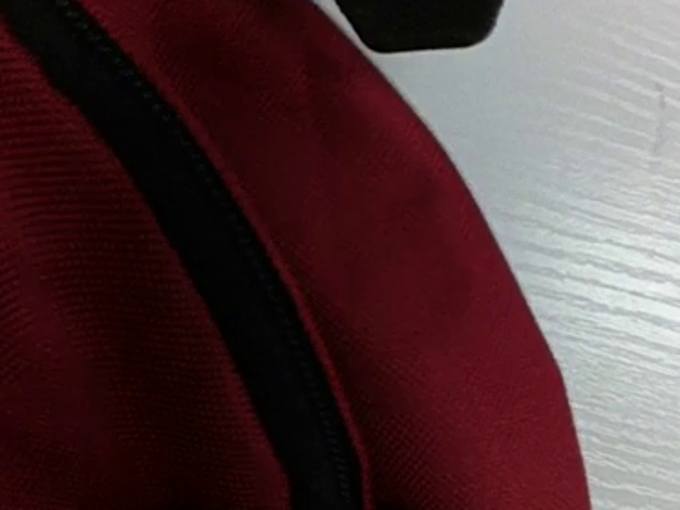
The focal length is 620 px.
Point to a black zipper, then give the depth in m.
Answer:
(181, 214), 0.087 m

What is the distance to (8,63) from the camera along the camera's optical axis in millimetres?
81

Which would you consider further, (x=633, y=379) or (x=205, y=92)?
(x=633, y=379)

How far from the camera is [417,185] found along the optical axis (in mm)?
101

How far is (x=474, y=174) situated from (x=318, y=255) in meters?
0.052

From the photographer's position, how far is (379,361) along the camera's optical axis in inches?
3.53

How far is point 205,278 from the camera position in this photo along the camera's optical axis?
8.7cm

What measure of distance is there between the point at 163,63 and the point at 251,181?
0.081 ft

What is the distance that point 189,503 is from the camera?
0.085 metres

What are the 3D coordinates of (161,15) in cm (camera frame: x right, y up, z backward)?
(-3.0, 4.0, -9.6)

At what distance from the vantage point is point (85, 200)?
0.085 m

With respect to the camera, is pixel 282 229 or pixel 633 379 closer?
pixel 282 229

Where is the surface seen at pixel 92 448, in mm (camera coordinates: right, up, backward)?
(-35, -28, -81)

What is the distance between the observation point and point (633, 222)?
0.125 meters

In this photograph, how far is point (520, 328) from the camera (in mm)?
104

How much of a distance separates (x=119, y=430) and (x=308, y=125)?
0.055m

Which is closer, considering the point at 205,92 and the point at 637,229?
the point at 205,92

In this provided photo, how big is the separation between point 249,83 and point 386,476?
0.065 metres
